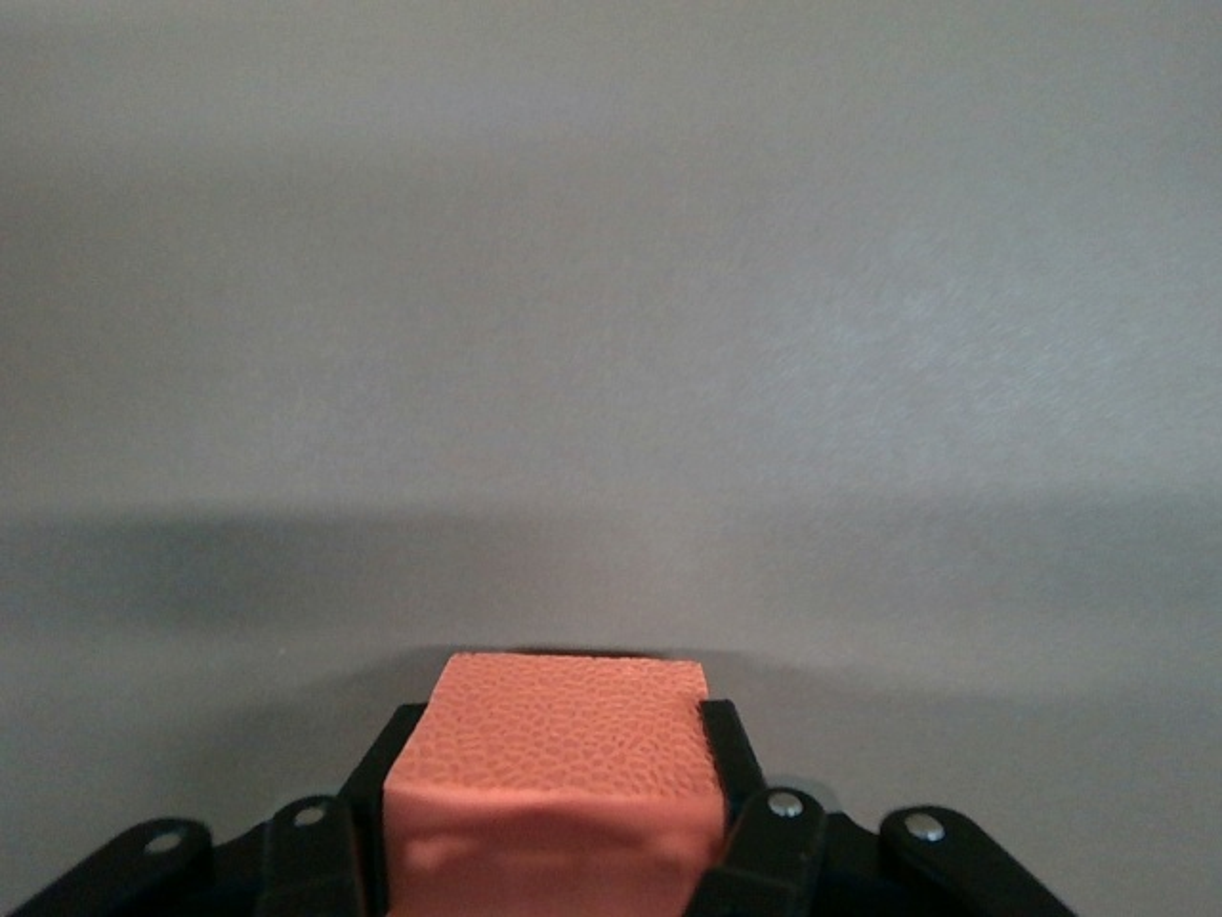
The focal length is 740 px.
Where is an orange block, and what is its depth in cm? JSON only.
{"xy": [554, 788], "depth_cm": 12.5}
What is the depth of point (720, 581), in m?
0.199
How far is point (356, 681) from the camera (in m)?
0.199
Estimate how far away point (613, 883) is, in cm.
12.3
